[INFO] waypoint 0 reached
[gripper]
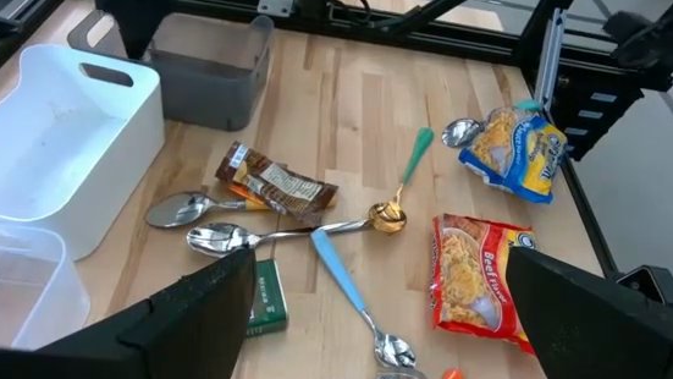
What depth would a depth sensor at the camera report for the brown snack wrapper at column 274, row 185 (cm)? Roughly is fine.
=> About 42 centimeters from the camera.
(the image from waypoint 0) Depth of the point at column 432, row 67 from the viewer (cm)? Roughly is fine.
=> Around 63 centimeters.
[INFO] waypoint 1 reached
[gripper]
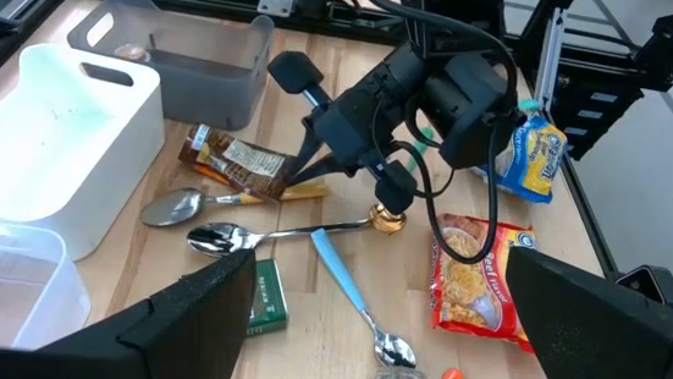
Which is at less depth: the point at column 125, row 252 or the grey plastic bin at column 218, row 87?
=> The point at column 125, row 252 is closest.
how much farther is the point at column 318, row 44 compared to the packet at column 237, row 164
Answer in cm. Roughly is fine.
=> I'd say 19 centimeters.
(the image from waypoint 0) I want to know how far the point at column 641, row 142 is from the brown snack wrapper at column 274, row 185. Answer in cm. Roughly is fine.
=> That's roughly 228 centimeters.
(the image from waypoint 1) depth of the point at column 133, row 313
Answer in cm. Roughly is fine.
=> About 7 centimeters.
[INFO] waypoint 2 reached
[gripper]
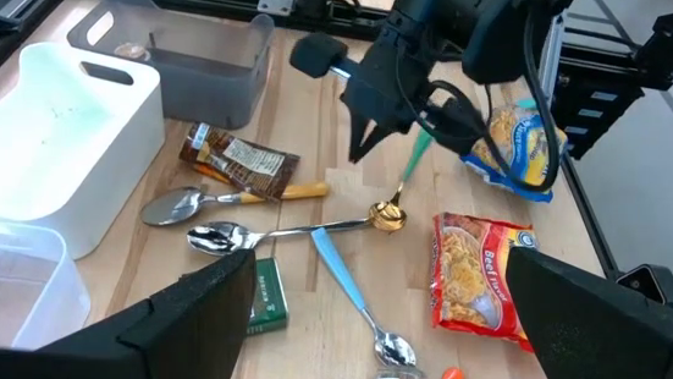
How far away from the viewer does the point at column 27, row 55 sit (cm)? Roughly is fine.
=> Approximately 40 centimeters.
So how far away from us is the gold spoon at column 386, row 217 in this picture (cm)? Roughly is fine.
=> 42 centimeters from the camera.
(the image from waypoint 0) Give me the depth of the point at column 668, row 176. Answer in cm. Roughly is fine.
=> Roughly 185 centimeters from the viewpoint.
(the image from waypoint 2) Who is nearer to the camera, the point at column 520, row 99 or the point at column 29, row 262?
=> Pretty sure it's the point at column 29, row 262.
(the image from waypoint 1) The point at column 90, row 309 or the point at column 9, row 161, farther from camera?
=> the point at column 9, row 161
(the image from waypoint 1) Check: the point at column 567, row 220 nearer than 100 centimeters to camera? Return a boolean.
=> true
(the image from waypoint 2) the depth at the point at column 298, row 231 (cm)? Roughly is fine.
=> Roughly 41 centimeters.
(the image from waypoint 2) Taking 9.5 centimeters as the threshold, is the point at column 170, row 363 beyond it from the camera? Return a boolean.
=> false
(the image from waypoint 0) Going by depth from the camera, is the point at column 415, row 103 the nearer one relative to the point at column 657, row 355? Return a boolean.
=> false
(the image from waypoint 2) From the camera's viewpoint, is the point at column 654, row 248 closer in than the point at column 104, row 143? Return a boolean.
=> false
